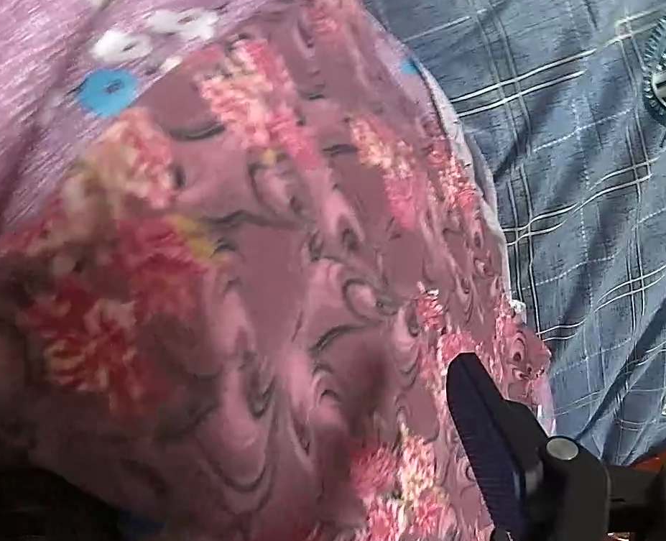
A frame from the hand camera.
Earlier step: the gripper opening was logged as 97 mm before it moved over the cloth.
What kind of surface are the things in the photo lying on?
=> Patterned fabric or bedding
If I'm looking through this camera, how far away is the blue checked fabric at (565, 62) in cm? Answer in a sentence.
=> The camera is 31.9 centimeters from the blue checked fabric at (565, 62).
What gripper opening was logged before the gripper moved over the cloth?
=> The logged gripper opening was 97 mm.
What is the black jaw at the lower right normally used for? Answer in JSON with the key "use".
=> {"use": "gripping and picking up objects"}
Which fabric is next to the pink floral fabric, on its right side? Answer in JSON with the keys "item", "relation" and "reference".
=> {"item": "blue fabric with white lines", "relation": "next to", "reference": "pink floral fabric"}
